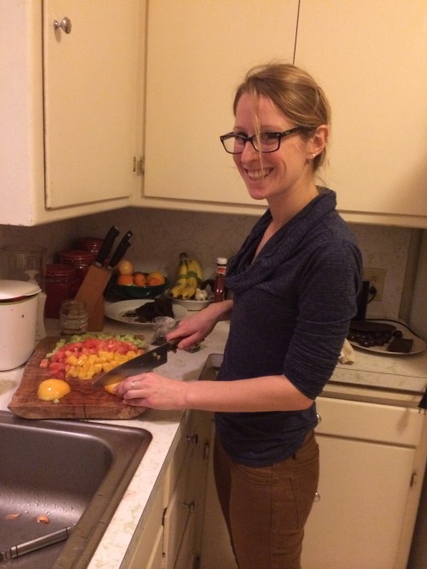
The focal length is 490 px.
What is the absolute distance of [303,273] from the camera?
84cm

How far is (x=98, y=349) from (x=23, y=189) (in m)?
0.40

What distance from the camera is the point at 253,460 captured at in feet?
3.32

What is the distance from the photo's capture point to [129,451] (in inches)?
35.1

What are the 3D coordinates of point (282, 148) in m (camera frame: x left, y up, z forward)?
(-0.12, 0.23, 0.84)

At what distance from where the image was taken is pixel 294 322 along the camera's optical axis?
0.89m

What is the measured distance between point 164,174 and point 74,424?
0.85 m

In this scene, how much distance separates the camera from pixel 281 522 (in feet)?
3.35

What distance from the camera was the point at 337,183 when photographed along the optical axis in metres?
1.47

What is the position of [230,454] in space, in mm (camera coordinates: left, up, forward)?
(-36, -368, 1069)

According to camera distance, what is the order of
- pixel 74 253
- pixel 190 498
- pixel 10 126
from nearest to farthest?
1. pixel 10 126
2. pixel 190 498
3. pixel 74 253

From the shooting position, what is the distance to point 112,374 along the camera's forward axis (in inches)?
39.6

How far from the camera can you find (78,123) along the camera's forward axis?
1.10 m

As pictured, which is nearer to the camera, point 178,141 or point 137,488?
point 137,488

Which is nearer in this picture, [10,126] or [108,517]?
[108,517]

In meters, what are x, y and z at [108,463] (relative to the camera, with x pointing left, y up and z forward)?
(0.19, -0.33, 0.91)

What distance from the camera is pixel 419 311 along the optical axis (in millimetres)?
1694

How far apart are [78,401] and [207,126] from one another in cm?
91

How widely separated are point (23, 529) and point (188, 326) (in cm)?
55

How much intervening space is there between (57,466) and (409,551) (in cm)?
117

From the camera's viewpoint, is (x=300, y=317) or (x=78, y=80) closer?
(x=300, y=317)

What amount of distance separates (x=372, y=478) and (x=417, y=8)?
4.34ft

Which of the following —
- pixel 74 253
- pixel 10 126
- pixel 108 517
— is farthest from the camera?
pixel 74 253
